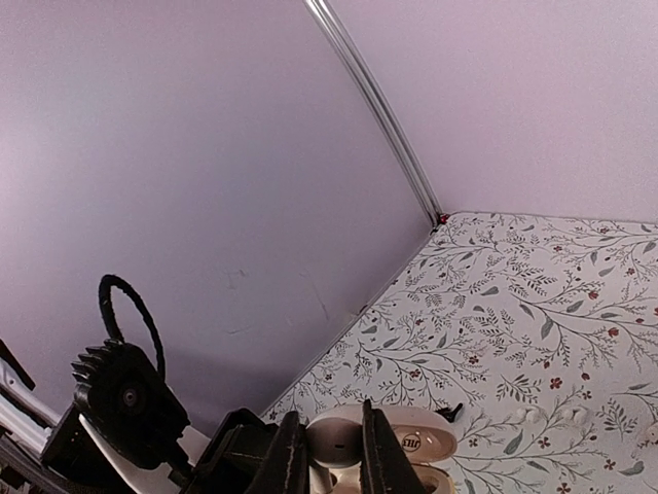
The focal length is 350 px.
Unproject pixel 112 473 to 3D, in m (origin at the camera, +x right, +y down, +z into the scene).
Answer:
(-0.131, 0.137, 0.151)

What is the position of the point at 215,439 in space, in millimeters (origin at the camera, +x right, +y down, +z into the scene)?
(-62, 105, 162)

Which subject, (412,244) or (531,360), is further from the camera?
(412,244)

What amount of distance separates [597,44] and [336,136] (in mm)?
510

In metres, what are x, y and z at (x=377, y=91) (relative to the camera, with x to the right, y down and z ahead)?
(0.103, -0.331, 0.705)

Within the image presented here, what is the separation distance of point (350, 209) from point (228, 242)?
262mm

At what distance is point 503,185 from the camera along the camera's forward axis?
2.078ft

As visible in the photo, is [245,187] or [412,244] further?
[412,244]

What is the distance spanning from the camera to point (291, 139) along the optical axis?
642 mm

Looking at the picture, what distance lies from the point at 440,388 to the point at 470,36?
1.785 ft

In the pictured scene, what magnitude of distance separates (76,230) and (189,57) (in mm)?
348

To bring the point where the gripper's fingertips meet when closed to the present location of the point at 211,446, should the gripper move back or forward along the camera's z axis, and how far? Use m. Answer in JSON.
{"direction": "forward", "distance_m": 0.064}

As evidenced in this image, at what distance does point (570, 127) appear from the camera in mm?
444

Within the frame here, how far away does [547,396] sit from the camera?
0.339 metres

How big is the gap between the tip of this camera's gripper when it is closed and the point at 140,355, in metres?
0.085

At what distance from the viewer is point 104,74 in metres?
0.449

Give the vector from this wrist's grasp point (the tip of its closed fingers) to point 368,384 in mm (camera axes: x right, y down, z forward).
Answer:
(59, 167, 427)

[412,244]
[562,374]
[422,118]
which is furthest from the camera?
[412,244]

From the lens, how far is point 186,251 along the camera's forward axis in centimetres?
56.2

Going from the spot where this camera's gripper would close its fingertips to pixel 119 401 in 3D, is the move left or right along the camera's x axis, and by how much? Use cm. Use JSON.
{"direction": "left", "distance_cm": 8.3}

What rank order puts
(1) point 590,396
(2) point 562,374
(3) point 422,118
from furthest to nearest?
(3) point 422,118, (2) point 562,374, (1) point 590,396

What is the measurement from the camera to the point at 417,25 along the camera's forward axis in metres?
0.525

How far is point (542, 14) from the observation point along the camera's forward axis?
1.172ft

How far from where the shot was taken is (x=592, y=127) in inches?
16.20

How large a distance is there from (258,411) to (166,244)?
1.250 feet

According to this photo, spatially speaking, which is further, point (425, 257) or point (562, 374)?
point (425, 257)

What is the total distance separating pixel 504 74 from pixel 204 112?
0.508m
